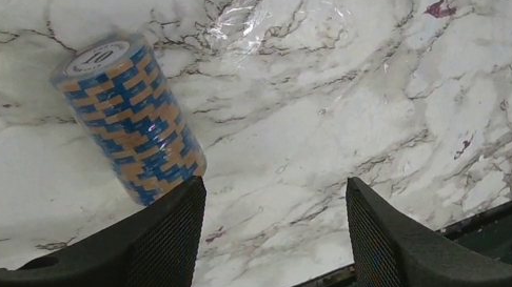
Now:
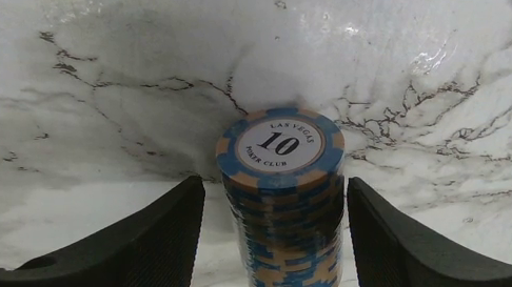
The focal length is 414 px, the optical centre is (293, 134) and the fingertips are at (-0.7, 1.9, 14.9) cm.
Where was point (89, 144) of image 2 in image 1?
out of view
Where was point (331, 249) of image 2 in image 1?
[173, 133]
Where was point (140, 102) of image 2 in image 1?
out of view
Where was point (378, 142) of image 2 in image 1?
[203, 54]
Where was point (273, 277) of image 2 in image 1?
[134, 170]
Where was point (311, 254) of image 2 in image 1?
[153, 138]
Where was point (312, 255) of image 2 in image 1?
[154, 139]
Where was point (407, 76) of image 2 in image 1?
out of view
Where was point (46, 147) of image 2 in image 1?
out of view
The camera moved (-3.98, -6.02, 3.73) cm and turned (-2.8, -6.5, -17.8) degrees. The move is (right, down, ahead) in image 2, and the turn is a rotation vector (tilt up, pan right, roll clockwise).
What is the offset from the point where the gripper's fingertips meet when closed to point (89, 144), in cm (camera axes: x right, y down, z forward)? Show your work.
Match in image 1: out of view, so can't triangulate
Depth by eye ≈ 13.7 cm
Right of the camera = (x − centre x) × depth ÷ focal length = (89 − 293) × 13.7 ÷ 414 = -6.8 cm
Down from the camera = (y − centre y) × depth ÷ focal length = (144 − 134) × 13.7 ÷ 414 = 0.3 cm
Offset = (right, down, depth) − fingertips = (-6.8, 0.3, 13.7) − (-0.7, 1.9, 14.9) = (-6.1, -1.6, -1.2) cm
Between the fingers? no
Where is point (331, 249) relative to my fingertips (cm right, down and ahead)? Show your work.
Match in image 1: (173, 133)
Lens distortion: small
Without the rotation = (173, 133) rotated by (2.8, 6.5, 17.8) degrees = (230, 85)
Disparity in y = 85 − 249 = -164 px
Pixels from centre = 85 − 134 = -49 px
Depth = (focal length × move down − pixels from centre × move ahead) ÷ disparity = (414 × (-6.02) − (-49) × 3.73) ÷ (-164) = (-2492.28 − (-182.77)) ÷ (-164) = -2309.51 ÷ (-164) = 14.1 cm
Right of the camera = (x − centre x) × depth ÷ focal length = (331 − 293) × 14.1 ÷ 414 = 1.3 cm
Down from the camera = (y − centre y) × depth ÷ focal length = (249 − 134) × 14.1 ÷ 414 = 3.9 cm
Offset = (right, down, depth) − fingertips = (1.3, 3.9, 14.1) − (-0.7, 1.9, 14.9) = (2.0, 2.0, -0.8) cm
Between the fingers? yes
